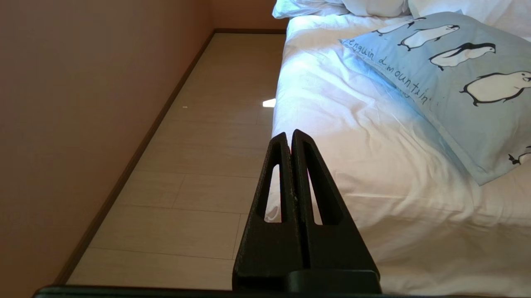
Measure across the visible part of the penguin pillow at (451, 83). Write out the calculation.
True size ≈ 25.5 cm
Endpoints: (422, 113), (505, 32)
Size in the image = √((505 − 422)² + (113 − 32)²) = 116 px
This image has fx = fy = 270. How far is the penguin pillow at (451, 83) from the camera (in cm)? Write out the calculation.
Distance = focal length × true size ÷ size in the image = 270 × 25.5 ÷ 116 = 59.4 cm
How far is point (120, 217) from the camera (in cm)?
112.0
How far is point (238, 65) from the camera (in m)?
2.066
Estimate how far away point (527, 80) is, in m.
0.476
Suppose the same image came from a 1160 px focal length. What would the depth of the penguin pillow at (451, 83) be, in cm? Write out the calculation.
Distance = focal length × true size ÷ size in the image = 1160 × 25.5 ÷ 116 = 255.0 cm
